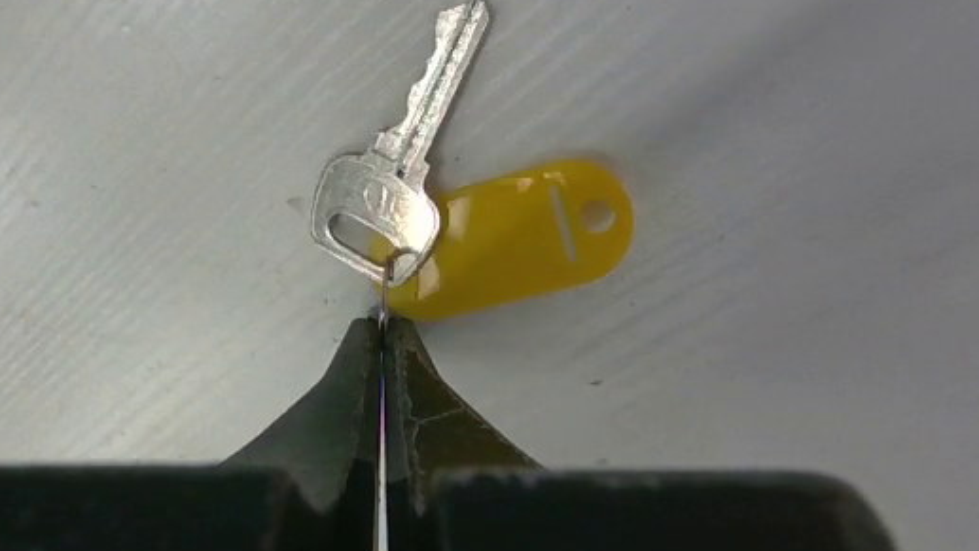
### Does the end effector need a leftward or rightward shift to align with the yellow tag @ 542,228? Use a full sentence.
For alignment with the yellow tag @ 542,228, the direction of travel is right.

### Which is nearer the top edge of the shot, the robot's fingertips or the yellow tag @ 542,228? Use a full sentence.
The yellow tag @ 542,228 is nearer the top of the shot than the robot's fingertips.

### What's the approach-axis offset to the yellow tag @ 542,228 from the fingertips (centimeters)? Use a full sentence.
Looking down the gripper's axis, the fingertips are behind the yellow tag @ 542,228 by 0.6 cm.

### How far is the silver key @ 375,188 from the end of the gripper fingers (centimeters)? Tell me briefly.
Distance from the fingertips to the silver key @ 375,188: 3.1 cm.

